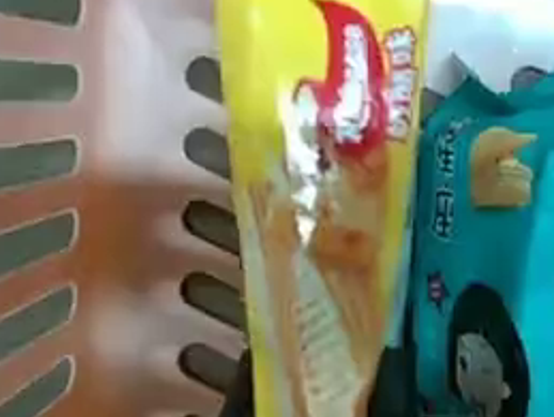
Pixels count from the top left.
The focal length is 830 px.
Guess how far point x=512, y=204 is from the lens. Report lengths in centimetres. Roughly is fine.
~16 centimetres

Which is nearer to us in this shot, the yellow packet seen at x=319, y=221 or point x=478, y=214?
The yellow packet seen at x=319, y=221

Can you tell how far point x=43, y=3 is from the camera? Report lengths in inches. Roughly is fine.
~7 inches

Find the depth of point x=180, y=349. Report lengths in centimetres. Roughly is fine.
~22 centimetres

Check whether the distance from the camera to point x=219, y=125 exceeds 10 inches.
No

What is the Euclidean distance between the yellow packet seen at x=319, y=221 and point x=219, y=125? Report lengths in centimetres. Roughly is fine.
~11 centimetres

